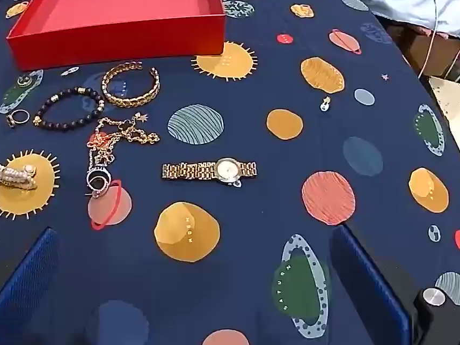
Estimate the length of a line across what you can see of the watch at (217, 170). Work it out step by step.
Actual span ≈ 7.7 cm
Endpoints: (162, 165), (257, 174)
Apparent span = √((257 - 162)² + (174 - 165)²) = 95 px
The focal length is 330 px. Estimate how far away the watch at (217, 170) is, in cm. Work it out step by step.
Depth = focal length · actual span / apparent span = 330 · 7.7 / 95 = 26.7 cm
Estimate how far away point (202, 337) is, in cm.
18.6
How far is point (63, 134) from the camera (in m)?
0.294
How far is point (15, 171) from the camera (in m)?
0.252
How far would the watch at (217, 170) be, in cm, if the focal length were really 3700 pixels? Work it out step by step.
Depth = focal length · actual span / apparent span = 3700 · 7.7 / 95 = 299.9 cm
